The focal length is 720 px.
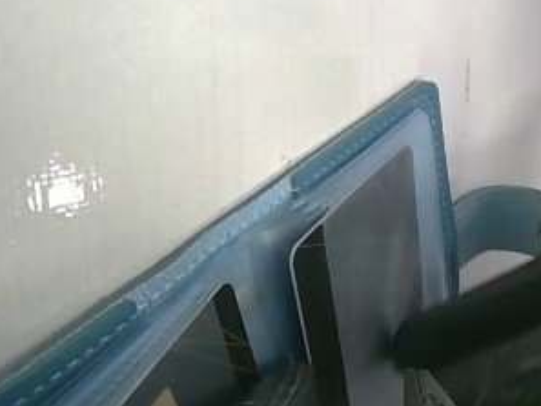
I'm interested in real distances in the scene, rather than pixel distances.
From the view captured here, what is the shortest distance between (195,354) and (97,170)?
0.038 meters

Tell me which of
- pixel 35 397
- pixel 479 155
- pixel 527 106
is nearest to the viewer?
pixel 35 397

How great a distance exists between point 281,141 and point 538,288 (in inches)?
2.95

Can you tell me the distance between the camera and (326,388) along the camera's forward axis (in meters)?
0.162

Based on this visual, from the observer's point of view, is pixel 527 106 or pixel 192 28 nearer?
pixel 192 28

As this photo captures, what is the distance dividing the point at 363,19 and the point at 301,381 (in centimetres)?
7.8

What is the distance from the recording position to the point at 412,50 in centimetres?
17.4

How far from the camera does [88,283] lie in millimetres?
113

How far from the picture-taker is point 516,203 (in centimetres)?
20.6

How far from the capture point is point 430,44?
0.590ft

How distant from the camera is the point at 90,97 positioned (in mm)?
110

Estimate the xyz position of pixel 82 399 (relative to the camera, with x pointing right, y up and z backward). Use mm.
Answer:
(-28, -30, -110)

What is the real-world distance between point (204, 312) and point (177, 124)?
0.033 metres

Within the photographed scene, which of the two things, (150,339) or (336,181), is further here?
(336,181)

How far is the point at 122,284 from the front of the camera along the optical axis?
119mm

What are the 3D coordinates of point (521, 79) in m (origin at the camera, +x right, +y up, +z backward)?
(0.081, 0.040, -0.226)

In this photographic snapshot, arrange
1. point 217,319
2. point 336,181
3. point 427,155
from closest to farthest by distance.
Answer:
point 217,319 → point 336,181 → point 427,155

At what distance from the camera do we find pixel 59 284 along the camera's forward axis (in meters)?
0.110

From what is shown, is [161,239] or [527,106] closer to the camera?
[161,239]

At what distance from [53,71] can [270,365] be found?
72mm

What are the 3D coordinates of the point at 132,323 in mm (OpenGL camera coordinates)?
(-22, -19, -117)

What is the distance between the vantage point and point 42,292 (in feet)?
0.353
